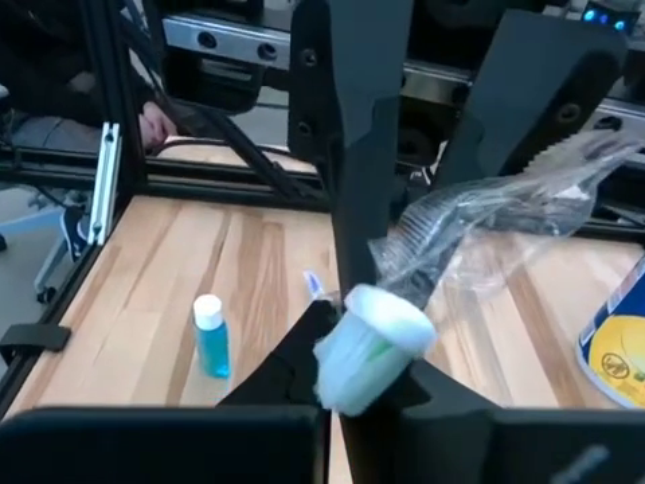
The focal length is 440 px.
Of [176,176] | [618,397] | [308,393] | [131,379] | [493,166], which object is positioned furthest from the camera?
[176,176]

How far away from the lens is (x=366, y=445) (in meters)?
0.074

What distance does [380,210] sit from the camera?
9.2 centimetres

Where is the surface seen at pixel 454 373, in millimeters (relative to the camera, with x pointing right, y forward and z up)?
(130, 443, -130)

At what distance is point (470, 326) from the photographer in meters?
0.493

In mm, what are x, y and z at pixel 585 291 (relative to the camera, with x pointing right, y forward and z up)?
(323, 561, -61)

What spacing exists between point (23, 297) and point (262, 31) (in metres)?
1.724

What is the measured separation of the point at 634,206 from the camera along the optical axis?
0.147 metres

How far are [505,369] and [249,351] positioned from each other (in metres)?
0.260

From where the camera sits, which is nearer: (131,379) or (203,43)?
(203,43)

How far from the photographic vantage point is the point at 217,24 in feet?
0.431

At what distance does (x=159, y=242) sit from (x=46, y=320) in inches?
6.17

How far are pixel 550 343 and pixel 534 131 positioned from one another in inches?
17.54

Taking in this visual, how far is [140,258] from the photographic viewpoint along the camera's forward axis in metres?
0.508

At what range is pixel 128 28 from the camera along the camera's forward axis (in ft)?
1.536

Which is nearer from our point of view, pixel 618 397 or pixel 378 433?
pixel 378 433

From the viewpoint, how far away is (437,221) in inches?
3.45
